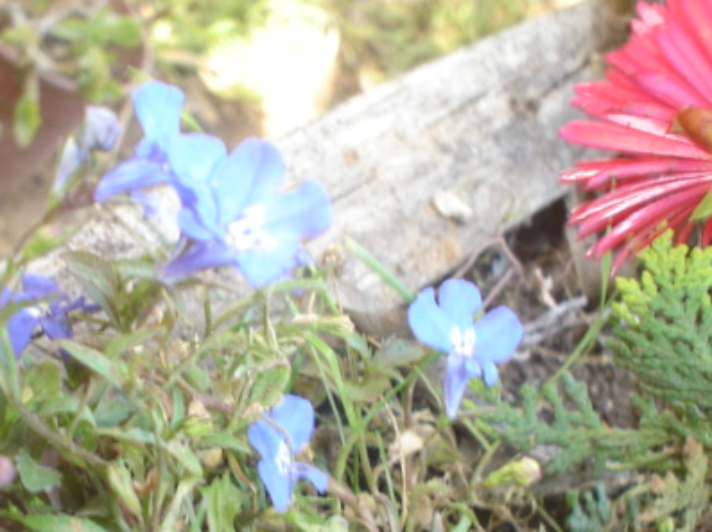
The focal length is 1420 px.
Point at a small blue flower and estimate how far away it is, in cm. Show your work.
Pixel: (244, 212)
Edges: (174, 178), (320, 233)
Apparent size = sqrt((320 - 174)^2 + (233 - 178)^2) = 156 px
Actual size ≈ 1.8 cm
Depth = focal length * actual size / apparent size = 1420 * 1.8 / 156 = 16.4 cm
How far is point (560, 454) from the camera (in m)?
0.23
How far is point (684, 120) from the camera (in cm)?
19.9
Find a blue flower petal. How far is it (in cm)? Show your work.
Pixel: (248, 178)
Edges: (219, 217), (273, 145)
Apparent size = sqrt((273 - 219)^2 + (217 - 145)^2) = 90 px
Actual size ≈ 1.0 cm
Depth = focal length * actual size / apparent size = 1420 * 1.0 / 90 = 15.8 cm
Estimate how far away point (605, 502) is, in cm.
23.7
